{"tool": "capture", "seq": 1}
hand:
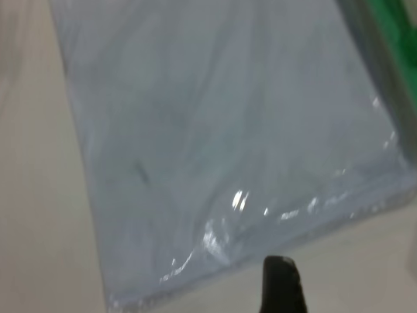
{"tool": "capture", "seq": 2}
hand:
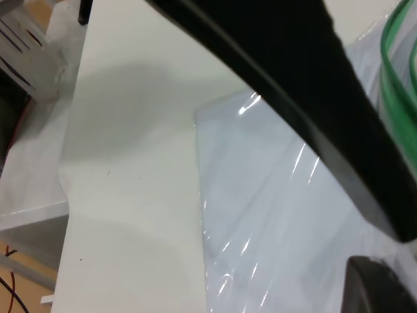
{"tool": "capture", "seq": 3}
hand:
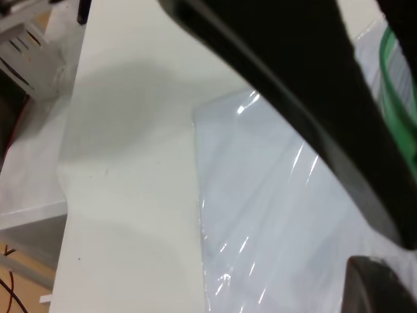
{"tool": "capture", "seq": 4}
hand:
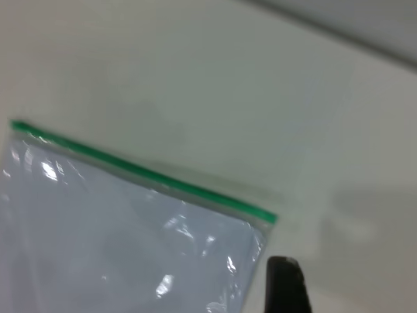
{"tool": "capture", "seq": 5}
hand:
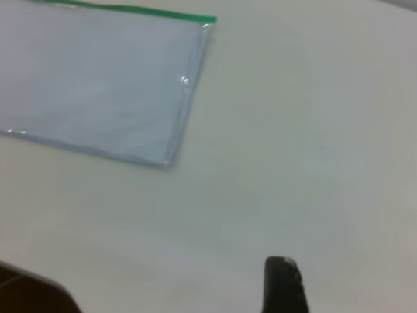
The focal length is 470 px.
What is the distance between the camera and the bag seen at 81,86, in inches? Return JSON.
{"value_in": 22.9}
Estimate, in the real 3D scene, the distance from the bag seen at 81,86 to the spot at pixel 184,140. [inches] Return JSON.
{"value_in": 5.9}
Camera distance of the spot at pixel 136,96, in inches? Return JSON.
{"value_in": 22.8}
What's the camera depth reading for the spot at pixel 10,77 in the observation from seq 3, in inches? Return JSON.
{"value_in": 53.9}
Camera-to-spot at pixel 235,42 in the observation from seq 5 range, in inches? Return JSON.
{"value_in": 24.8}
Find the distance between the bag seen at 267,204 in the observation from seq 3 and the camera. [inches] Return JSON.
{"value_in": 12.4}
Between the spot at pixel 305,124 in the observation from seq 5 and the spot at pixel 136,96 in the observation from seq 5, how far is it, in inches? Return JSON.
{"value_in": 8.2}
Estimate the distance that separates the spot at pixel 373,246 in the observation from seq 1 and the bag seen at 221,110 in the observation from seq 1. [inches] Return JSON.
{"value_in": 3.9}
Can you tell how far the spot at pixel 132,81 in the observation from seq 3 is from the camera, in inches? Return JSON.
{"value_in": 17.5}
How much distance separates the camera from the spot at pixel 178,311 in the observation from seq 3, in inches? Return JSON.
{"value_in": 11.9}
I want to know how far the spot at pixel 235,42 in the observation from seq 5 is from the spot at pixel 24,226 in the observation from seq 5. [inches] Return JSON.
{"value_in": 13.7}
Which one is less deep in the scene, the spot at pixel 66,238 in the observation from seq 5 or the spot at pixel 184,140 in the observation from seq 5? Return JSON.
{"value": "spot at pixel 66,238 in the observation from seq 5"}
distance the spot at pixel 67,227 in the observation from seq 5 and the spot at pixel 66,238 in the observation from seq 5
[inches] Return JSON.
{"value_in": 0.5}
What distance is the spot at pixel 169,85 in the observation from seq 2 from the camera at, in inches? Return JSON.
{"value_in": 16.6}
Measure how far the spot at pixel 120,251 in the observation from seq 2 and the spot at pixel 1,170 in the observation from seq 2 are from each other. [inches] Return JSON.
{"value_in": 44.8}
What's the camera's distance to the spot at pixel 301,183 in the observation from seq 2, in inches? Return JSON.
{"value_in": 12.3}
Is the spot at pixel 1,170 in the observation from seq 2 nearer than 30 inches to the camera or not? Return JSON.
{"value": false}
